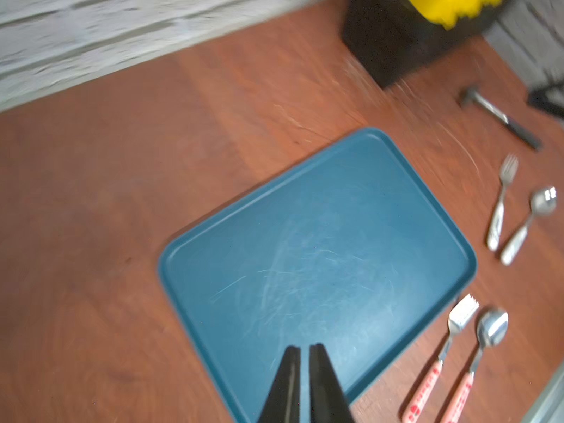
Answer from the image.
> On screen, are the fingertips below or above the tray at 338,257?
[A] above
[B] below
[B]
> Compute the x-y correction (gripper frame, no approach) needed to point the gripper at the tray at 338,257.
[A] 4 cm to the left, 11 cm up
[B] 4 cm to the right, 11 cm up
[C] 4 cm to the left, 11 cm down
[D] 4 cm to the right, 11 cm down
[D]
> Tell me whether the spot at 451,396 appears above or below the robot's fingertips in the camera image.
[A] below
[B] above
[A]
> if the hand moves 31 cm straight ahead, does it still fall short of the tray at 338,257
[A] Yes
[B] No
[B]
